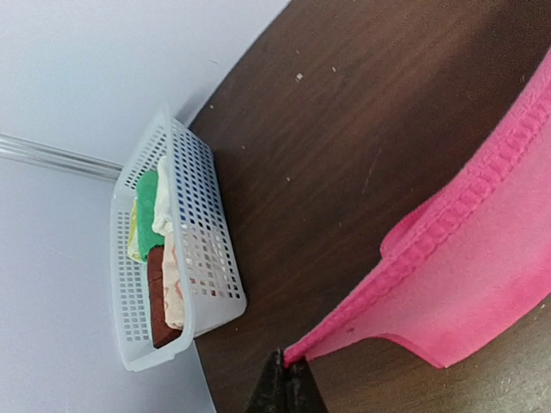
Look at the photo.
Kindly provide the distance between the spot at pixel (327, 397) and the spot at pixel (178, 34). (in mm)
547 mm or so.
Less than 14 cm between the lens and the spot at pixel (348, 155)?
No
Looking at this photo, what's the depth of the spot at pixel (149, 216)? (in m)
0.426 m.
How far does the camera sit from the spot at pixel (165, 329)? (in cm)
The camera is 33.4 cm from the spot at pixel (165, 329).
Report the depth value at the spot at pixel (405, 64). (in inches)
9.8 in.
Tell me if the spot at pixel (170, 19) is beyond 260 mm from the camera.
Yes
